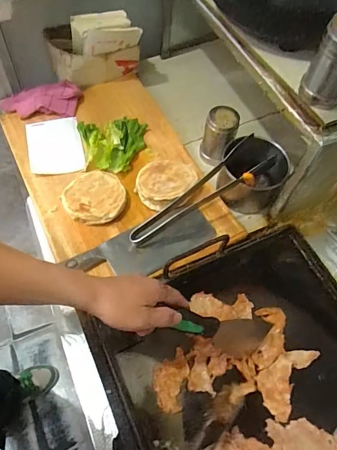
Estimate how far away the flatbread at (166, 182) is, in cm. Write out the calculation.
Opposite edges: (142, 203), (191, 165)
Actual size: about 12.2 cm
Apparent size = sqrt((191 - 142)^2 + (203 - 165)^2) = 62 px
Focal length: about 370 px
Depth = focal length * actual size / apparent size = 370 * 12.2 / 62 = 72.8 cm
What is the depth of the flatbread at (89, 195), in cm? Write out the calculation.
Opposite edges: (60, 199), (127, 199)
Actual size: about 12.6 cm
Apparent size = 127 - 60 = 67 px
Depth = focal length * actual size / apparent size = 370 * 12.6 / 67 = 69.6 cm
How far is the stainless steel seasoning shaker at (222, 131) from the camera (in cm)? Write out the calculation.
Opposite edges: (228, 106), (208, 163)
Actual size: about 12.3 cm
Apparent size = sqrt((228 - 208)^2 + (163 - 106)^2) = 60 px
Depth = focal length * actual size / apparent size = 370 * 12.3 / 60 = 75.8 cm
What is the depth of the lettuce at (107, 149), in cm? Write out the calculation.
Opposite edges: (77, 129), (147, 129)
Actual size: about 14.2 cm
Apparent size = 147 - 77 = 70 px
Depth = focal length * actual size / apparent size = 370 * 14.2 / 70 = 75.1 cm
